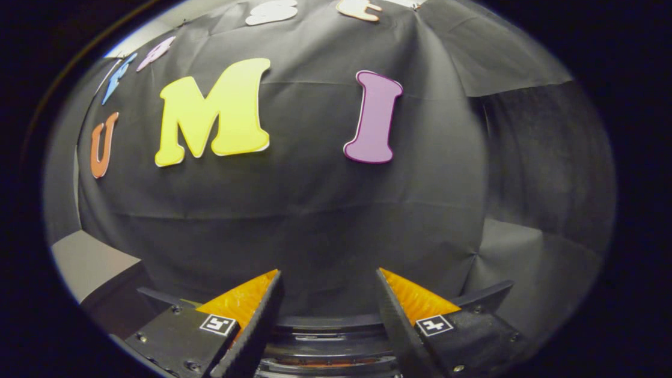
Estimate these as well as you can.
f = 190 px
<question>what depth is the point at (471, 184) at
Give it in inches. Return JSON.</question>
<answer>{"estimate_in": 18}</answer>
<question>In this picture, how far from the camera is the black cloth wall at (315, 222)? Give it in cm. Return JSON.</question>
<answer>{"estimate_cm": 47}</answer>
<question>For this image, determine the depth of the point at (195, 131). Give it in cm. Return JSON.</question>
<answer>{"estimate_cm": 37}</answer>
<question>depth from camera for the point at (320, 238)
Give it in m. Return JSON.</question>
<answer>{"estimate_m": 0.49}</answer>
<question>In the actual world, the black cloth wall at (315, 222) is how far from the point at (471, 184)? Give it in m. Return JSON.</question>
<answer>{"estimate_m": 0.45}</answer>
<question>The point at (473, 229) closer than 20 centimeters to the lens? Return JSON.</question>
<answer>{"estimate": false}</answer>
